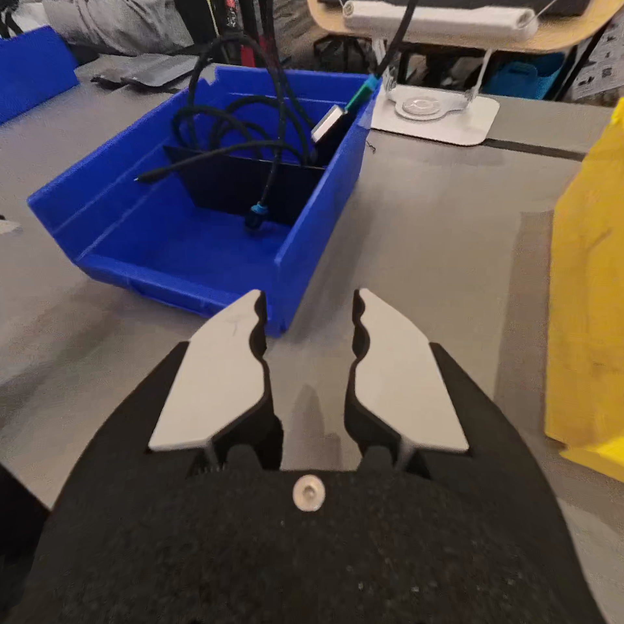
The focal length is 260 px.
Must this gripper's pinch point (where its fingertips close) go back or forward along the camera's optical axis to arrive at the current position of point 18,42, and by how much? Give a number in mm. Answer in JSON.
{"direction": "forward", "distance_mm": 399}

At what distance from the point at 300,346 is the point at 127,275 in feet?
0.514

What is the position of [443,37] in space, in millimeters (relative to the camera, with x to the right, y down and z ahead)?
(150, -314, 299)

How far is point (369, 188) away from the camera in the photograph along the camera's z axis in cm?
34.6

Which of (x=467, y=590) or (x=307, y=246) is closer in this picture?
(x=467, y=590)

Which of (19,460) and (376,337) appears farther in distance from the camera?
(19,460)

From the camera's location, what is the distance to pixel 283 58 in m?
2.573

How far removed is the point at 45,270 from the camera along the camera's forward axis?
302 mm

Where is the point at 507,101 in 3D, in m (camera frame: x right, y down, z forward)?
(0.336, -0.362, 0.449)

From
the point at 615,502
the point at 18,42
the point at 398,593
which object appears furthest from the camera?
the point at 18,42

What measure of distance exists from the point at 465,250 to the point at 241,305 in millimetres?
265

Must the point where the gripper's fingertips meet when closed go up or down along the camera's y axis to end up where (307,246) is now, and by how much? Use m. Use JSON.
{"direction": "up", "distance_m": 0.041}

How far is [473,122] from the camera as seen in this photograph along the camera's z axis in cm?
41.1

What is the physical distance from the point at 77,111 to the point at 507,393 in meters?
0.899

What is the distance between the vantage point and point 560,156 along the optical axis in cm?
35.7

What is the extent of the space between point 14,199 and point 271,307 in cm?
47.4

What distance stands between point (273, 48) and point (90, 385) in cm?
61.4

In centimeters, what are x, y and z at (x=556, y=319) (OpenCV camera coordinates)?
(20.2, 0.7, 21.6)

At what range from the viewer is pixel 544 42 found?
27.0 cm

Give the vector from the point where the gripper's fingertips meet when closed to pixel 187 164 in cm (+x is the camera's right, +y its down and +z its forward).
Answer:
(-12.1, -13.4, 11.2)

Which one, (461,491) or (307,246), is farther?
(307,246)

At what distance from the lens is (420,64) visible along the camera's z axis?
2.241 meters

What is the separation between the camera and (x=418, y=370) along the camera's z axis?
81 mm

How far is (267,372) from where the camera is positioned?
0.263 ft

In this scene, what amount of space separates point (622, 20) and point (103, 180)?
246.5cm

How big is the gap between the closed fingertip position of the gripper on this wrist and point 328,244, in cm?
16.9

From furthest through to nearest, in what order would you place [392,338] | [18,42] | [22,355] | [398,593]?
[18,42] → [22,355] → [392,338] → [398,593]
